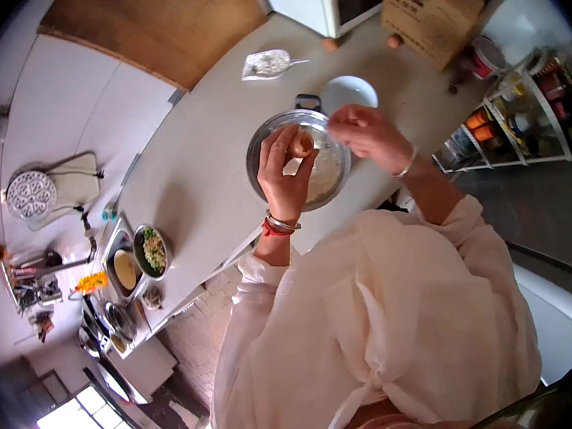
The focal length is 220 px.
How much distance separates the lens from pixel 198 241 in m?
0.78

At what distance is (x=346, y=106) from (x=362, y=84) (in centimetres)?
30.1

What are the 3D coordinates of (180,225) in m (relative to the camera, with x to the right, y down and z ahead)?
(-0.413, 0.042, 0.790)

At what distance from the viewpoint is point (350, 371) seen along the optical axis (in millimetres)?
147

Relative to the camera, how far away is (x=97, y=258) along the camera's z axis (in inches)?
40.98

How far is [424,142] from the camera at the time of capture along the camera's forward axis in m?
0.54

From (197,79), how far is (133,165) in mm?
479

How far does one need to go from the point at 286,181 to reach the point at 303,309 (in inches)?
6.70

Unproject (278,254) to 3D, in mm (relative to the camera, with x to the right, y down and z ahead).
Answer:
(-13, 66, 359)

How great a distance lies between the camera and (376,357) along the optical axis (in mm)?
129

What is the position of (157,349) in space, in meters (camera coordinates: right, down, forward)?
(-1.402, 1.454, 1.744)

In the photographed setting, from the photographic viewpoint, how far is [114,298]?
970 mm

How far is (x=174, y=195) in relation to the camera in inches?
30.72

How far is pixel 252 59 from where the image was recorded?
608 millimetres

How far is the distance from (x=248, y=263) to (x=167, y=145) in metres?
0.67

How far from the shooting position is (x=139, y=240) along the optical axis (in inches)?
30.07

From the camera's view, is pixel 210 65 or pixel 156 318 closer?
pixel 210 65

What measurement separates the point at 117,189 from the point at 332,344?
1.09 m

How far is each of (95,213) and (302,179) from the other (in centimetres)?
105.5
